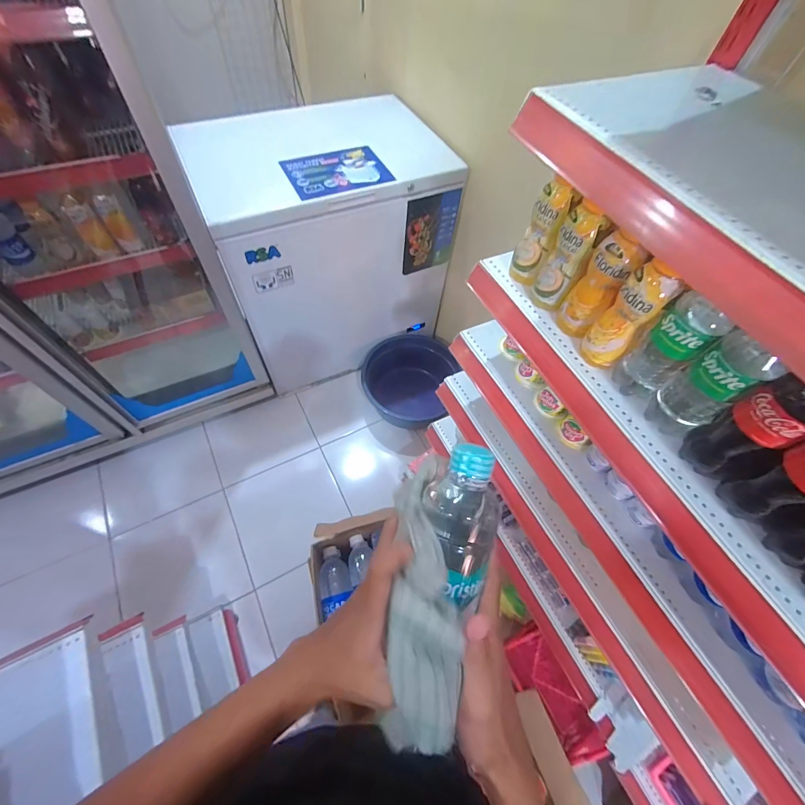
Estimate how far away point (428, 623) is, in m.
0.240
